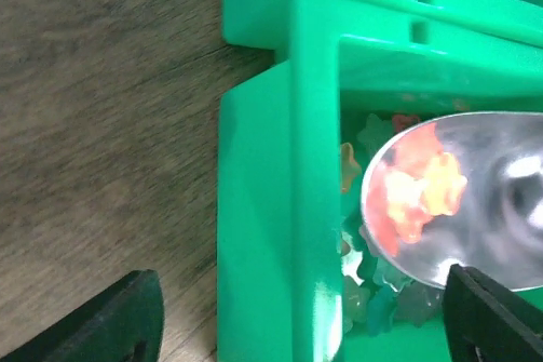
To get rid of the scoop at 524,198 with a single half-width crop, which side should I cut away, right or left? right
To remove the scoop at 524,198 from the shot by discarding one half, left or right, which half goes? right
